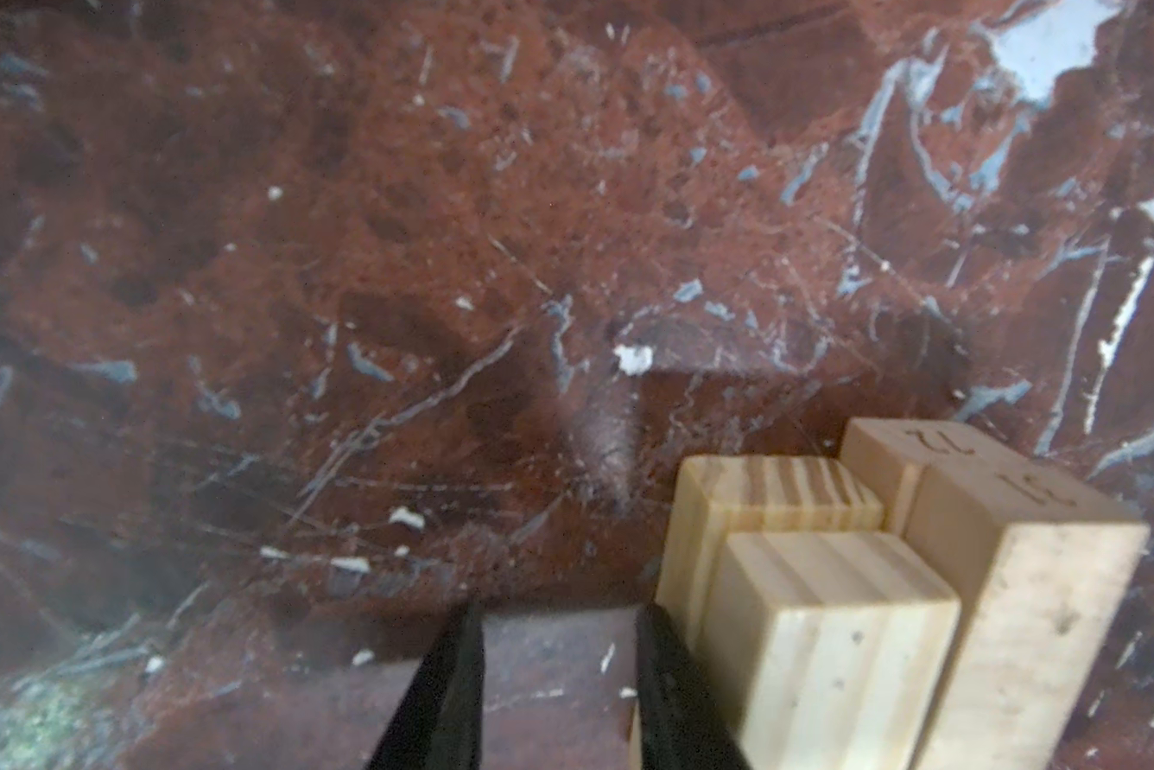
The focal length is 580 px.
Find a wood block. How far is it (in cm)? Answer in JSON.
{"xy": [735, 493], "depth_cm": 8.8}
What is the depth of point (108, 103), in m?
0.069
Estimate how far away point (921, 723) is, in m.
0.082
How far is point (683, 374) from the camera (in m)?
0.093
